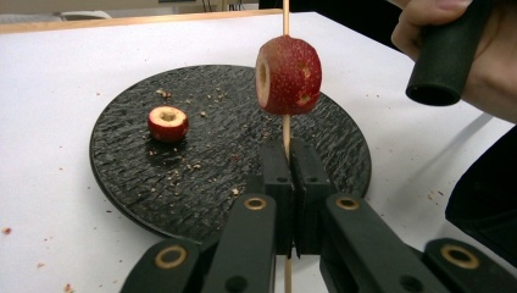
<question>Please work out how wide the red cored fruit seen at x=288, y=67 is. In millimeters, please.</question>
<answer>22</answer>
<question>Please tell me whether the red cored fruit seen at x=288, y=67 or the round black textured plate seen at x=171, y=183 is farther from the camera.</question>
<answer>round black textured plate</answer>
